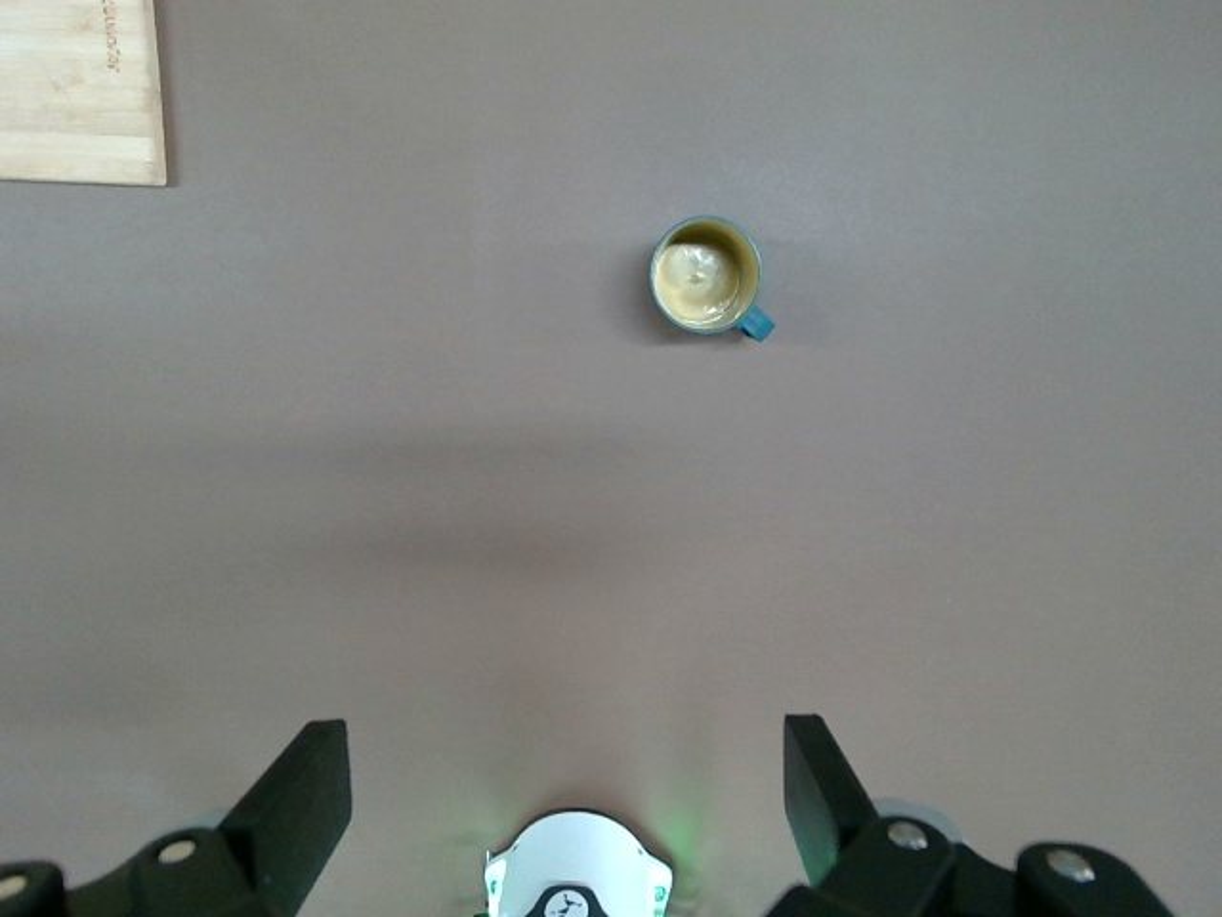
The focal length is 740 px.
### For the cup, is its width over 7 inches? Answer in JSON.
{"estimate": false}

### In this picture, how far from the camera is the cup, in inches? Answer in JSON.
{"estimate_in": 24.4}

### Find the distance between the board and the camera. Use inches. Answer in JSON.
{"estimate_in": 23.2}

